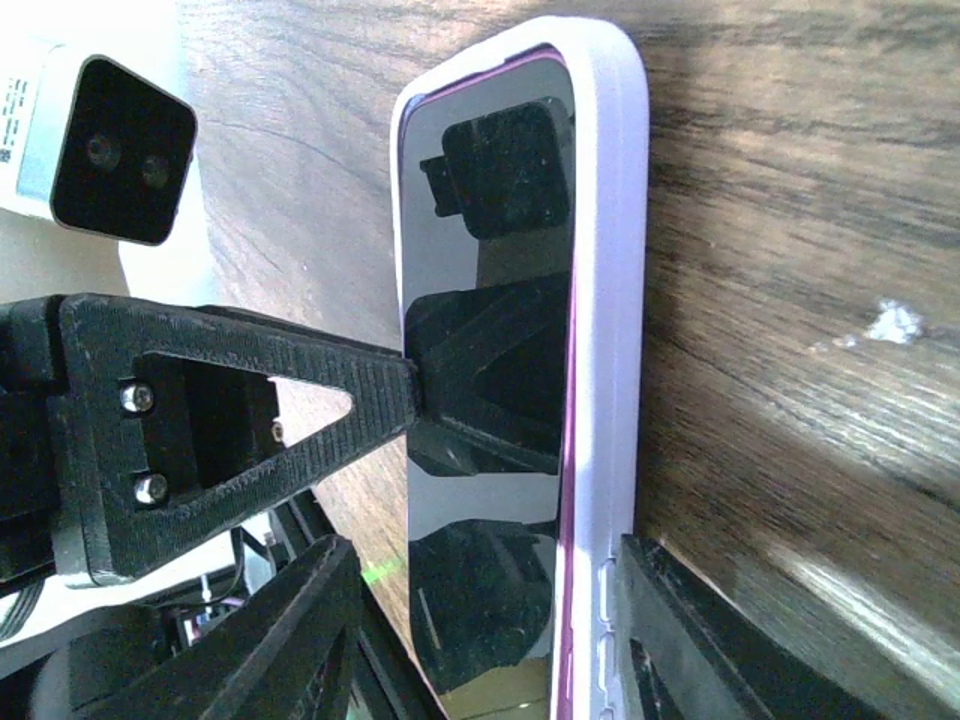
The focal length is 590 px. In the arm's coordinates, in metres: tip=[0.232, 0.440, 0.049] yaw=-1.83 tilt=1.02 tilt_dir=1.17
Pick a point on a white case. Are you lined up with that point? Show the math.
White case: at (611, 105)
Where the gripper would land if it went straight down: (554, 544)
Gap right in the picture: about 0.003 m
Gap up in the picture: about 0.070 m
Picture right, in the arm's axes = (cos(yaw), sin(yaw)) = (cos(-1.83), sin(-1.83)) = (-0.256, -0.967)
Picture up, in the arm's axes = (-sin(yaw), cos(yaw)) = (0.967, -0.256)
Move = gap right * picture right + gap up * picture up = 0.003 * (-0.256, -0.967) + 0.070 * (0.967, -0.256) = (0.067, -0.021) m
Goal = tip + move = (0.232, 0.440) + (0.067, -0.021) = (0.299, 0.419) m
Length of the move = sqrt(0.067^2 + (-0.021)^2) = 0.070 m
Lined up (within 0.02 m)? 0.070 >= 0.02, so no
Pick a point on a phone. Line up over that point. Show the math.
Phone: at (518, 141)
Where the gripper would land if it went straight down: (554, 544)
Gap right in the picture: about -0.015 m
Gap up in the picture: about 0.066 m
Picture right, in the arm's axes = (cos(yaw), sin(yaw)) = (cos(-1.83), sin(-1.83)) = (-0.256, -0.967)
Picture up, in the arm's axes = (-sin(yaw), cos(yaw)) = (0.967, -0.256)
Move = gap right * picture right + gap up * picture up = -0.015 * (-0.256, -0.967) + 0.066 * (0.967, -0.256) = (0.068, -0.002) m
Goal = tip + move = (0.232, 0.440) + (0.068, -0.002) = (0.300, 0.438) m
Length of the move = sqrt(0.068^2 + (-0.002)^2) = 0.068 m
Lined up to begin with (within 0.02 m)? 0.068 >= 0.02, so no
